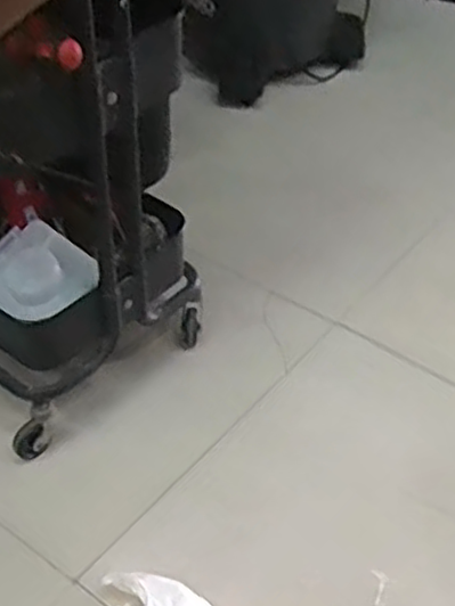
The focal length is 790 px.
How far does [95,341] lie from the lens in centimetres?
107.9

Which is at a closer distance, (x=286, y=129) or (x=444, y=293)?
(x=444, y=293)

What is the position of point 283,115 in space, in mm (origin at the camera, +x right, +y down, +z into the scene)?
(120, -406, 1830)

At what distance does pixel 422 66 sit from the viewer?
1.93m

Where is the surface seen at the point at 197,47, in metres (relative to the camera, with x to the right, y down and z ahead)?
(-0.065, -0.521, 1.722)

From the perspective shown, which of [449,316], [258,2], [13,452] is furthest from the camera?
[258,2]

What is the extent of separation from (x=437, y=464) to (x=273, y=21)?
99.6cm

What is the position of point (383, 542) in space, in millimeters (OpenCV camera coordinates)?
(207, 318, 1022)

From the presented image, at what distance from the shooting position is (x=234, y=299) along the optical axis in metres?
1.38

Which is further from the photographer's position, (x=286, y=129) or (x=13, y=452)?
(x=286, y=129)

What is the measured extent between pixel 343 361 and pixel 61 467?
46.1 cm

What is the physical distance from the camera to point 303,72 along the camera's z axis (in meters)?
1.85

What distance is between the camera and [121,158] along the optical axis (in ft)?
3.10

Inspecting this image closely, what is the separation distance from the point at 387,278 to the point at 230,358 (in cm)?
39.6

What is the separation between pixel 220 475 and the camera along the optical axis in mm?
1070

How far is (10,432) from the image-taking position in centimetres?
111.2

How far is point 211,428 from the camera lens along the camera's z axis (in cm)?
115.9

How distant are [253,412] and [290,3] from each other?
0.92m

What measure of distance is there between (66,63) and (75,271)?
34.4cm

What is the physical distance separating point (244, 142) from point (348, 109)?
0.833 feet

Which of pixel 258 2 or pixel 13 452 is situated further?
pixel 258 2

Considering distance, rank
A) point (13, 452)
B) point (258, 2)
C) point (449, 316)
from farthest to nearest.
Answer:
point (258, 2) → point (449, 316) → point (13, 452)

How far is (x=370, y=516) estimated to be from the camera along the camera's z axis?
1051 millimetres
